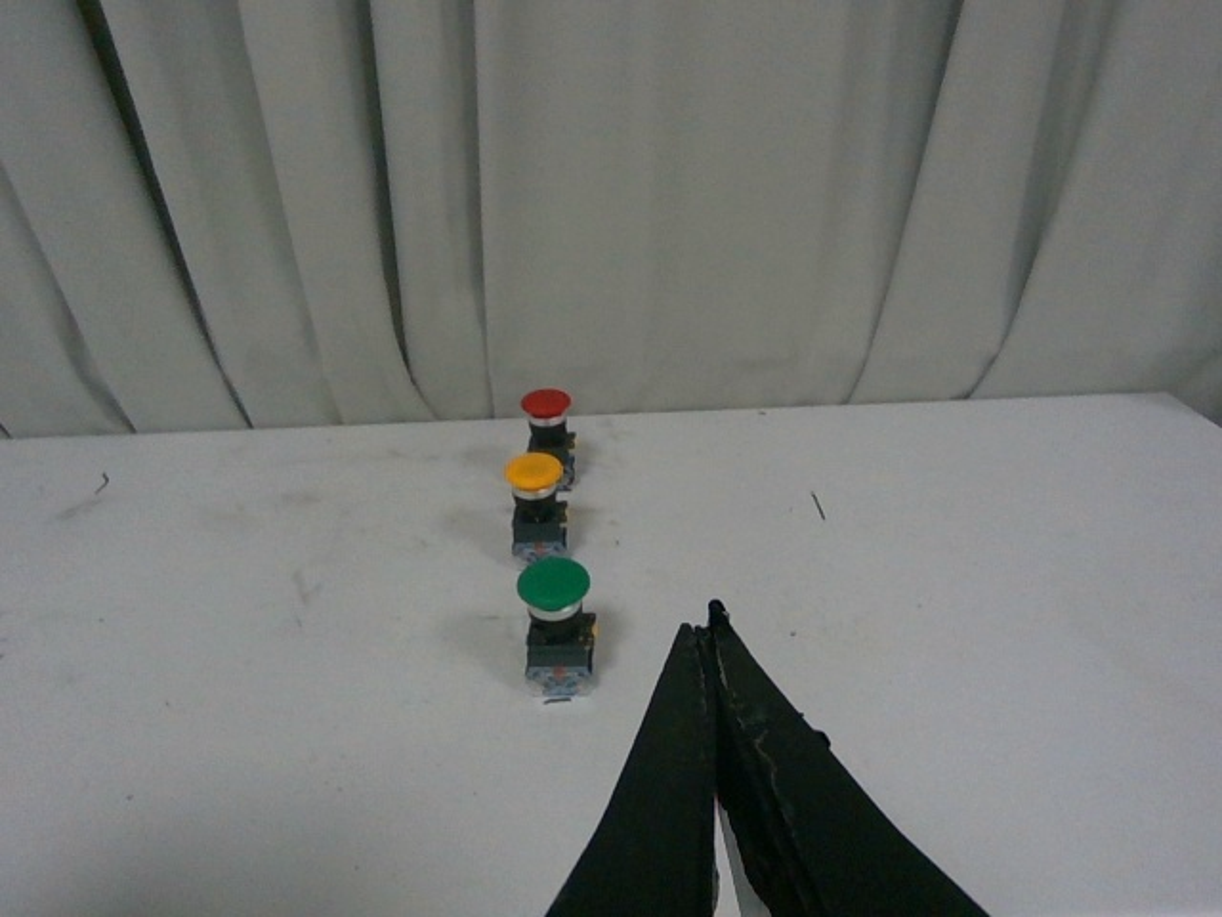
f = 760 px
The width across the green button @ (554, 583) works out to 3.6 cm.
